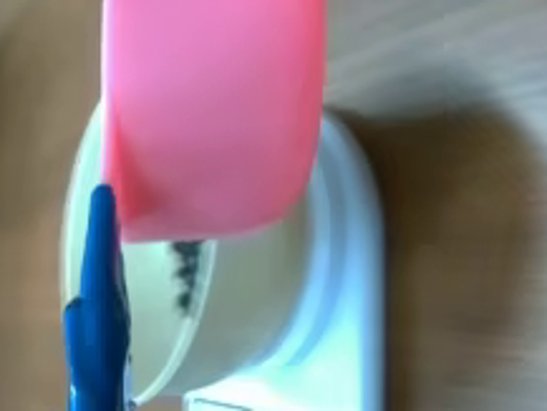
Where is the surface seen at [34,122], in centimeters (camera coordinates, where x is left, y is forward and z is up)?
(26.6, 87.8, 9.2)

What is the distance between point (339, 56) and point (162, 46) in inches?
12.65

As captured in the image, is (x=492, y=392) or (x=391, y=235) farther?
(x=391, y=235)

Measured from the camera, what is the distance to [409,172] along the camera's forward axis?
1.279 feet

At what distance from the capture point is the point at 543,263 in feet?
1.07

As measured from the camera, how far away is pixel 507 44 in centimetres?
35.1

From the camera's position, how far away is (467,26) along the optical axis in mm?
370

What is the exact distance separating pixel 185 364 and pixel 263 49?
0.754 ft

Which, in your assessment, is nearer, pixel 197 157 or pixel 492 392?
pixel 197 157

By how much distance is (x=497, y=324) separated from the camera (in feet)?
1.12

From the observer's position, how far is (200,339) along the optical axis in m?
0.34

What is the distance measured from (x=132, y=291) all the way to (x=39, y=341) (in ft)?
1.23

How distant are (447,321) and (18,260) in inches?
24.31

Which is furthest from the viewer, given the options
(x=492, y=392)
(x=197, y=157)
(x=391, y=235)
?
(x=391, y=235)

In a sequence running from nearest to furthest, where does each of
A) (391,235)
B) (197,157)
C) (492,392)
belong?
(197,157), (492,392), (391,235)

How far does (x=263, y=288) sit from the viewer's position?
352mm

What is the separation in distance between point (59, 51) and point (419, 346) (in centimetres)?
58.7

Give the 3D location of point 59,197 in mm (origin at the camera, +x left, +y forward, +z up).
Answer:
(212, 787, 7)

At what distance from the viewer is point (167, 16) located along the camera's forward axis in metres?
0.13

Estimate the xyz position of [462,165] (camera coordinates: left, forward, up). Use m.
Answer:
(-0.077, 0.365, 0.017)

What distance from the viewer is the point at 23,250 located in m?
0.87

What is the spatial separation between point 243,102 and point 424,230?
259mm
